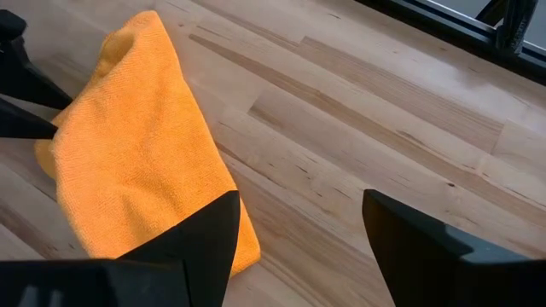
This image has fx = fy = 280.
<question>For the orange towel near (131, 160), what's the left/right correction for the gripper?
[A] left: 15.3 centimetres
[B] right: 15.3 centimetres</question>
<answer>A</answer>
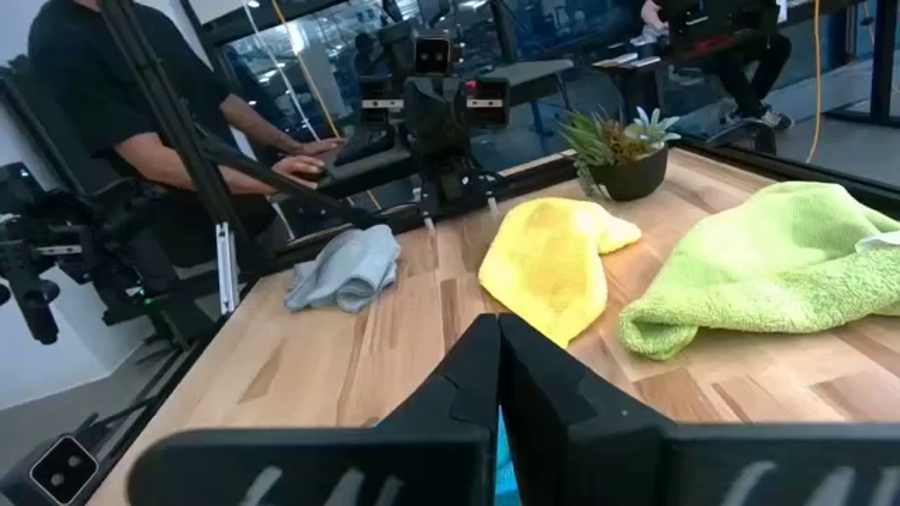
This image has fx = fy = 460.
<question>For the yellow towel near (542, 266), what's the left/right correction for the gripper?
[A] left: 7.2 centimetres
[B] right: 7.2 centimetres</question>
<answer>B</answer>
